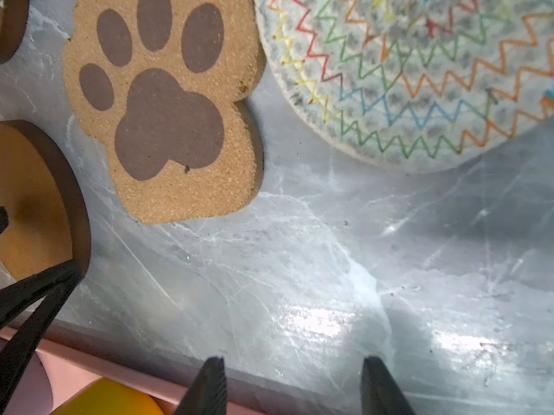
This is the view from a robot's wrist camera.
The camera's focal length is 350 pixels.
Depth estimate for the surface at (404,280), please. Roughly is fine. 125mm
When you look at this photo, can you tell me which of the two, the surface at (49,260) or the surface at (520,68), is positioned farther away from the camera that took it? the surface at (49,260)
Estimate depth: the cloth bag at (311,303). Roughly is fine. I don't see any cloth bag in this image.
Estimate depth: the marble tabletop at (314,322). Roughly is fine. 153mm
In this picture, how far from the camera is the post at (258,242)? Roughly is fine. I don't see the post anywhere in the frame.
